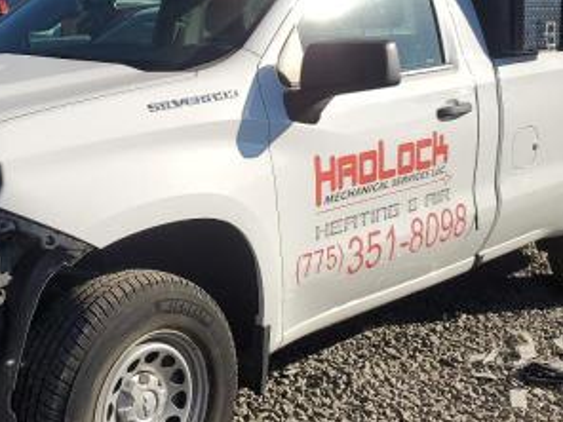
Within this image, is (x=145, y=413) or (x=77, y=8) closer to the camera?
(x=145, y=413)

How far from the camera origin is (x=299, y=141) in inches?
147

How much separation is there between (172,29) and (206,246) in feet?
2.97

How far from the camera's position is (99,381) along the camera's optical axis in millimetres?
3080

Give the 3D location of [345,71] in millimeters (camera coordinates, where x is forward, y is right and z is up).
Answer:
(3556, 212, 472)

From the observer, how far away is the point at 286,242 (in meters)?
3.71

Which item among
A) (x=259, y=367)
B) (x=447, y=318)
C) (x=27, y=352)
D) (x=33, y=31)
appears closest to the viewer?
(x=27, y=352)

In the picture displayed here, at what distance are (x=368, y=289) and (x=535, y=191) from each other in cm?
132

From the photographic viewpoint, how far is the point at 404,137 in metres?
4.22

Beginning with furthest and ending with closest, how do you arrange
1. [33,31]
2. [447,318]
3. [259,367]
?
1. [447,318]
2. [33,31]
3. [259,367]

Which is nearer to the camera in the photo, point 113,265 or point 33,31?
point 113,265

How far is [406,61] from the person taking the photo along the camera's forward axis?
14.4ft

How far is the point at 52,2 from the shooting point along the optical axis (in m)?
4.61

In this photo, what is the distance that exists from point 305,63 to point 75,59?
37.0 inches

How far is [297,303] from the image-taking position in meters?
3.86

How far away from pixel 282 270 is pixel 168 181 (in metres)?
0.67

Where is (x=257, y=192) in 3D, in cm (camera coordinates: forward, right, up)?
(355, -8, 6)

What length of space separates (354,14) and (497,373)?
1794 mm

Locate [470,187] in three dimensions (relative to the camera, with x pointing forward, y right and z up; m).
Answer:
(4.68, 0.82, 0.10)

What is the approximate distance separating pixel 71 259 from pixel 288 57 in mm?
1241

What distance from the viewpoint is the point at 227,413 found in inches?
141

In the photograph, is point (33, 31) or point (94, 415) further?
point (33, 31)

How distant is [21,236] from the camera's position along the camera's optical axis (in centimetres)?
290
